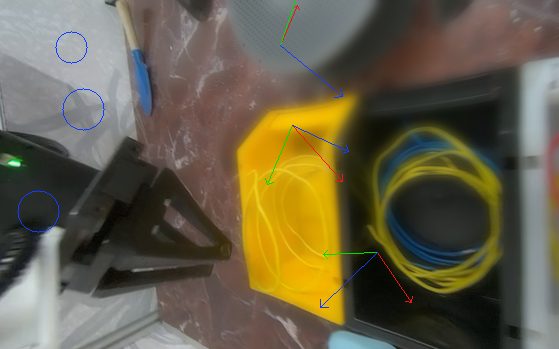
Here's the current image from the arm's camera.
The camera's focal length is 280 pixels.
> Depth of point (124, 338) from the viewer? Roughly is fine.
Roughly 71cm.
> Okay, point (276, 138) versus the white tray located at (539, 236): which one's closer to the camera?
The white tray located at (539, 236).
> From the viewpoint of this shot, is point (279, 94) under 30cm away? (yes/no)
No.
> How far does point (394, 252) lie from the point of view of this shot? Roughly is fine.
Roughly 23cm.
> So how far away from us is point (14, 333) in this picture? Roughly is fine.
Roughly 16cm.
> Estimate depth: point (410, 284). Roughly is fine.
Roughly 23cm.
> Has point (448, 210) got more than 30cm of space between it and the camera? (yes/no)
No.
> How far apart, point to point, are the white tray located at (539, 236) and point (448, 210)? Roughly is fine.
Roughly 10cm.
